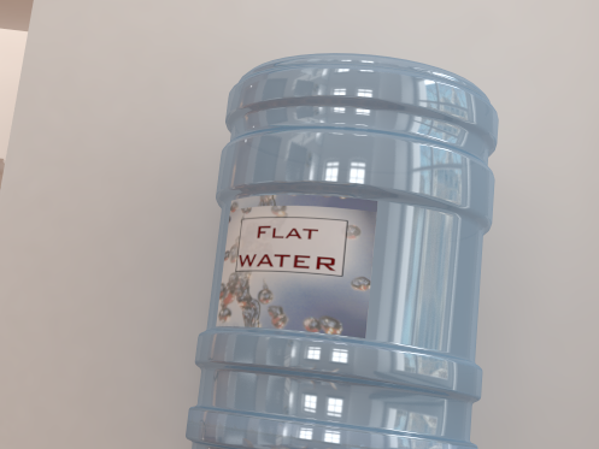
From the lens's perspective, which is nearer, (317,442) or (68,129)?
(317,442)

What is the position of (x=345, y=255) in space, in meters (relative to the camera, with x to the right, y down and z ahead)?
(0.05, 0.04, 1.30)

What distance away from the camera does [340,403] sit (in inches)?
50.0

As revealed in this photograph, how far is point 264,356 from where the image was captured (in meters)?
1.29

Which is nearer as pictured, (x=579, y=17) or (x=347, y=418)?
(x=347, y=418)

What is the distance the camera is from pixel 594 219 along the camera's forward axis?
5.86ft

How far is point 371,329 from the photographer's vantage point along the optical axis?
129 cm

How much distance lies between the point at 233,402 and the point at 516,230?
0.66 m

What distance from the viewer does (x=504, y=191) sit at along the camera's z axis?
178 cm

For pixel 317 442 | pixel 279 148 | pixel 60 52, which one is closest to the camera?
pixel 317 442

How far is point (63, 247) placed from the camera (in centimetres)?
170

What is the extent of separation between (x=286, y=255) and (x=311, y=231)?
1.7 inches

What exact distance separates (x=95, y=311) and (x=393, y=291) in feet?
1.92

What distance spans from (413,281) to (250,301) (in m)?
0.20

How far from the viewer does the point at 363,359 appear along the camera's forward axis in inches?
50.1

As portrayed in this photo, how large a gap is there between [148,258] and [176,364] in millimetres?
173

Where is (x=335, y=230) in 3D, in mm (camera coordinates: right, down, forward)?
(43, 7, 1308)

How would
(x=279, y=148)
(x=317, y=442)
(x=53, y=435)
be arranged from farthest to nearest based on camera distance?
(x=53, y=435)
(x=279, y=148)
(x=317, y=442)

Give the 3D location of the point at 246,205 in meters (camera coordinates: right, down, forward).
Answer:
(-0.07, -0.02, 1.38)

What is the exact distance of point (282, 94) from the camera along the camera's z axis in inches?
53.6

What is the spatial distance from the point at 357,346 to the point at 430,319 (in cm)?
11

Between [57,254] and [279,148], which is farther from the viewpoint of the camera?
[57,254]

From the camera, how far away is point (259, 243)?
1.34m
